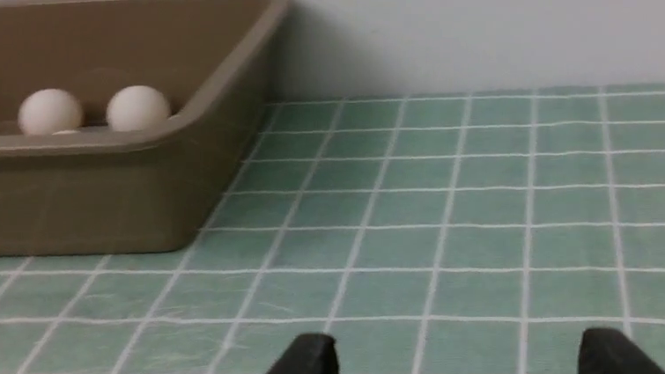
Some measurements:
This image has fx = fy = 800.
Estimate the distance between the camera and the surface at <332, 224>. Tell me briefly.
Roughly 0.464 meters from the viewpoint.
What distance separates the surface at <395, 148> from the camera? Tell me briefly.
About 0.530 meters from the camera.
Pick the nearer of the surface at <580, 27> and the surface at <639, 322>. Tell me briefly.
The surface at <639, 322> is closer.
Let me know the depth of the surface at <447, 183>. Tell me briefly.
0.480 meters or so.
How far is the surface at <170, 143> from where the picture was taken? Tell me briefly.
Around 0.408 meters.
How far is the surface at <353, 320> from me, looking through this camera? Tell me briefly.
Roughly 0.390 meters.
